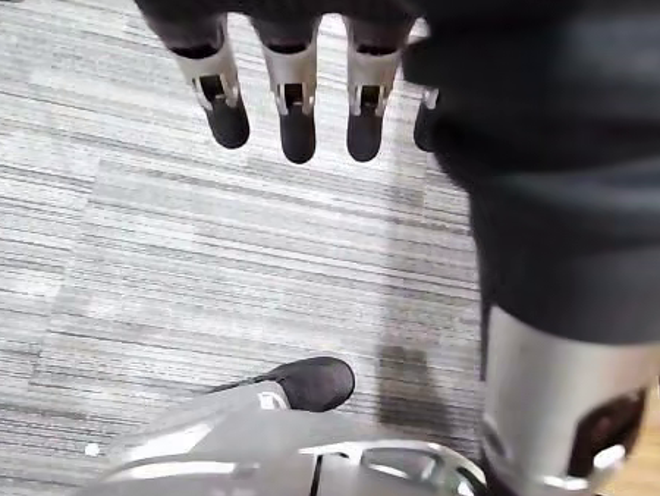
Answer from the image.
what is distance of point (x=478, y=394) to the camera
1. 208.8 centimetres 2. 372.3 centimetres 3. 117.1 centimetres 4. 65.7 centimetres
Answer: 4
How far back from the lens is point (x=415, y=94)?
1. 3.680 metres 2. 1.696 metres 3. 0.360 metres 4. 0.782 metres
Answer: 4
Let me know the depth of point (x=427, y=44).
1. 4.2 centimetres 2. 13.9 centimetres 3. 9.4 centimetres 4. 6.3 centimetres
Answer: 4
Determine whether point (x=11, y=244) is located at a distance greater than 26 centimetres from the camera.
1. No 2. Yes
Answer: 2
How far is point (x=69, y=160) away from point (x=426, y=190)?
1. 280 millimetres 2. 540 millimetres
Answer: 2
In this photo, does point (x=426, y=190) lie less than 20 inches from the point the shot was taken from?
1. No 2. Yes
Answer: 1
